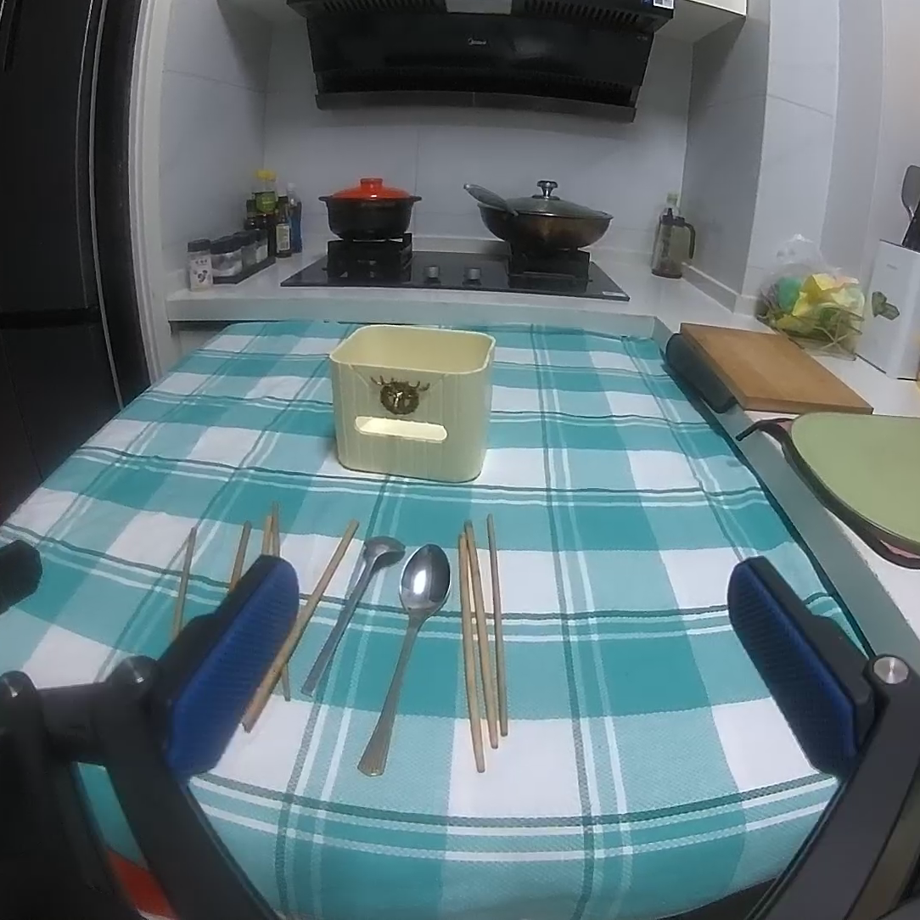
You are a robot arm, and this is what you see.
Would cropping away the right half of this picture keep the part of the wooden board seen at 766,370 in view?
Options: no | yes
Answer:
no
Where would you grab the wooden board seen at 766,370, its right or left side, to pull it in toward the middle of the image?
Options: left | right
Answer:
left
